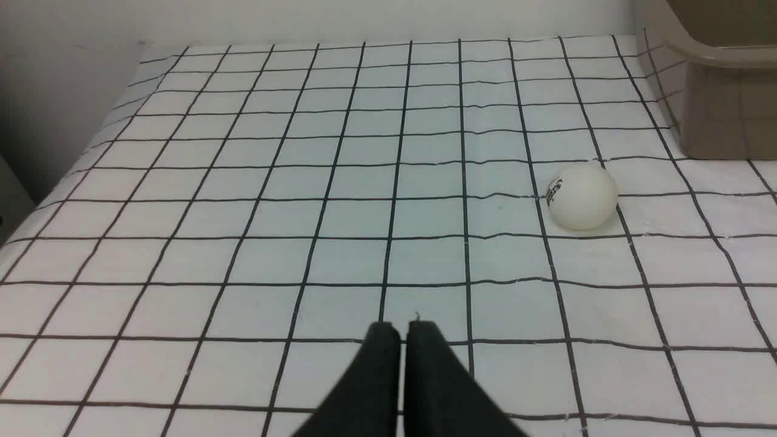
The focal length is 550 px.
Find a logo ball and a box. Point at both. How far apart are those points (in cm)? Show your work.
Logo ball: pixel (582, 197), depth ≈ 31.5 cm
Box: pixel (722, 103), depth ≈ 33.6 cm
Offset across the image ≈ 11.0 cm
Depth offset = 33.6 − 31.5 = 2.1 cm
Total distance = √(offset across the image² + depth offset²) = √(11.0² + 2.1²) = 11.2 cm
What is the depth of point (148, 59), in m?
0.539
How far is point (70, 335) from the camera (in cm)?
30.1
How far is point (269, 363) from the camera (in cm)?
28.0
